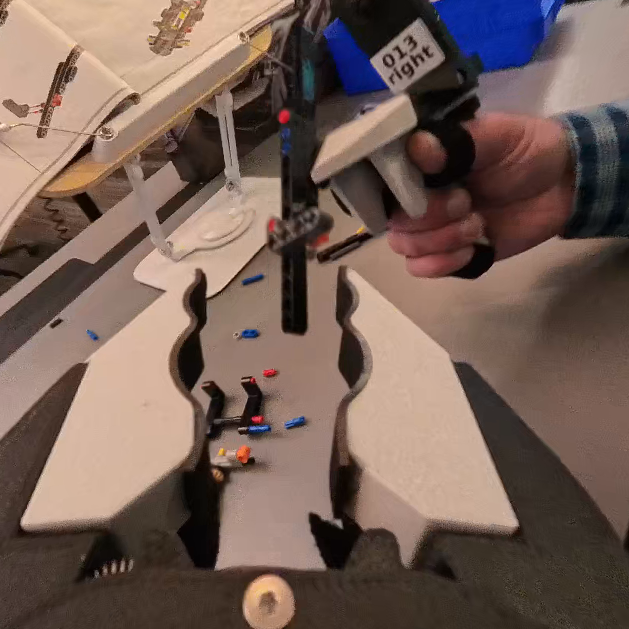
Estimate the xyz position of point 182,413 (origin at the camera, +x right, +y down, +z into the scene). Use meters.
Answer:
(-0.026, 0.019, 0.077)

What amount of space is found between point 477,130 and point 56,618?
0.264 meters

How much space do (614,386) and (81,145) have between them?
410 mm

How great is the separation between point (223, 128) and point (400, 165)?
352 millimetres

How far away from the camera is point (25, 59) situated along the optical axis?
1.035 feet

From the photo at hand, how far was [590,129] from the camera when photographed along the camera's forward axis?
0.856 ft

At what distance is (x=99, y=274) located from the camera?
546 millimetres

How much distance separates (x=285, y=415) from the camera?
305 millimetres

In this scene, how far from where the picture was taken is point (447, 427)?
0.080 m

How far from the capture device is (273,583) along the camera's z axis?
5.1 centimetres

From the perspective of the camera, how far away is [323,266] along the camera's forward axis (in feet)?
1.354

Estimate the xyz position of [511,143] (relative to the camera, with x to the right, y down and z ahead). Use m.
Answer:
(0.108, -0.096, 0.245)

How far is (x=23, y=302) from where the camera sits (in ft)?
1.852

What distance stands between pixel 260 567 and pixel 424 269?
0.687ft

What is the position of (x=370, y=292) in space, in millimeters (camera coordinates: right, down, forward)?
(15, -6, 120)

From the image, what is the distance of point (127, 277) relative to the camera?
20.48 inches

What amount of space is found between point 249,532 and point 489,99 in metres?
0.556
